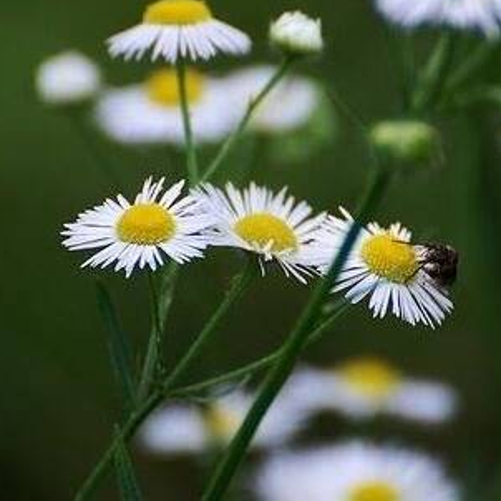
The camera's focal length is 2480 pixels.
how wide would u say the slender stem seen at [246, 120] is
0.1 centimeters

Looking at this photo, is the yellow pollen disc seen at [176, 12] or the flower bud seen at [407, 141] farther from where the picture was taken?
the yellow pollen disc

